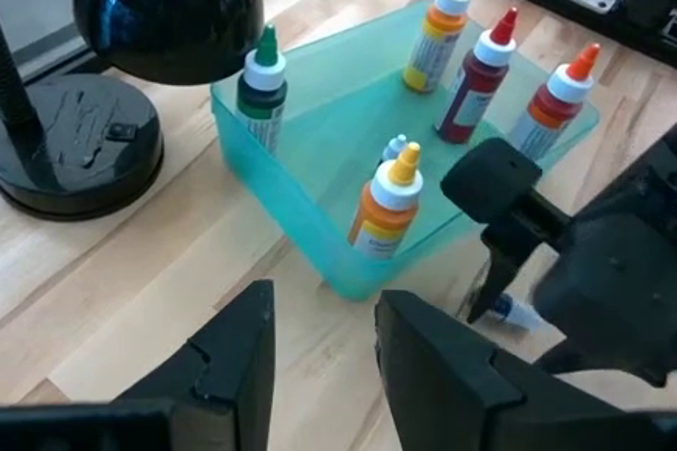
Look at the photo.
how far between the bottle at (x=484, y=70) and the black round-based stand at (x=73, y=163)
I need it in cm. Tell me briefly.
Answer:
Close to 31.0 centimeters.
Estimate how far the green cap at (x=267, y=55) lies from the teal tray at (x=352, y=106) in the physical scene. I need it in cm. Tell me briefly.
Answer:
I get 14.9 centimeters.
Ranking the bottle at (x=484, y=70) and the green cap by distance from the camera, which comes out farther? Tell me briefly.
Answer:
The bottle, I'd say.
2 centimeters wide hole, the bottle at (x=484, y=70) pass or not
Answer:
No
I'm trying to figure out if the teal tray or the black round-based stand at (x=73, y=163) is closer to the camera. Which? Tell me briefly.
Answer:
The black round-based stand, it seems.
